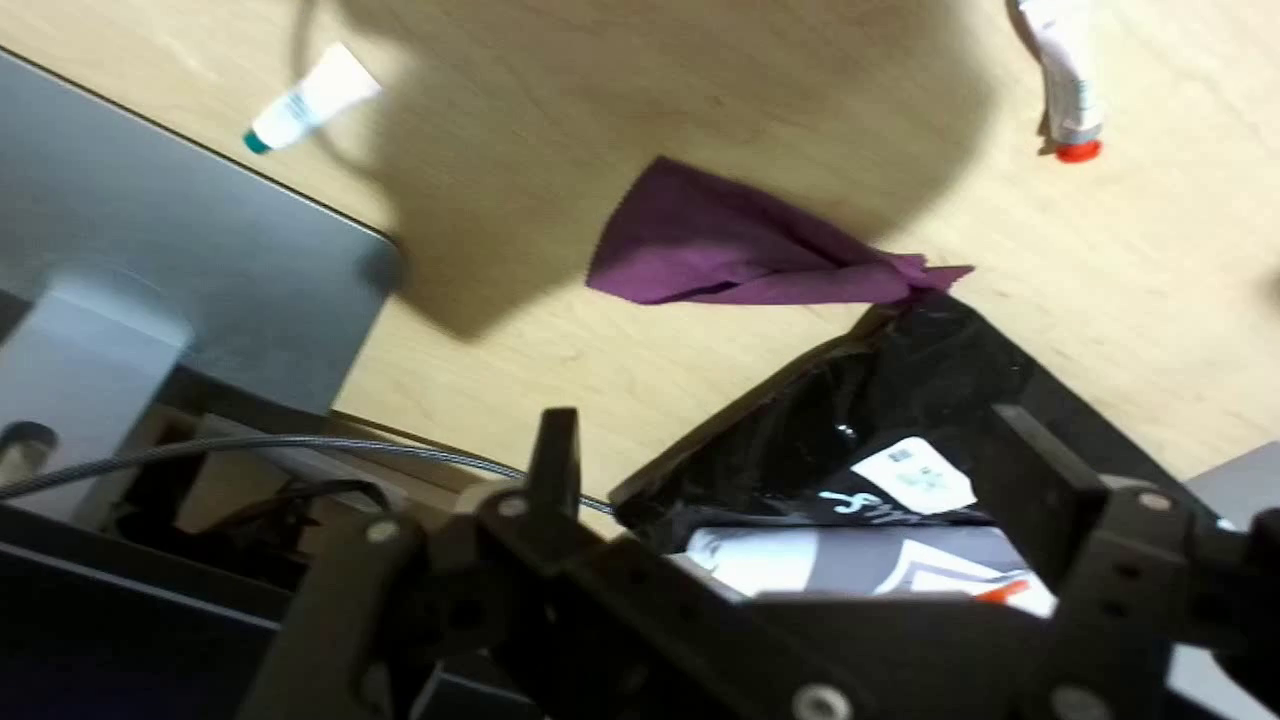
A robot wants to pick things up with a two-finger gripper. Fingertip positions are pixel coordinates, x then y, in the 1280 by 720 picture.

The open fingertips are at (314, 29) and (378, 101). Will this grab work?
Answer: No

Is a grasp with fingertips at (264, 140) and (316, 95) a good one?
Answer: No

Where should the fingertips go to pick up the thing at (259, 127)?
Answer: [[256, 81], [320, 153]]

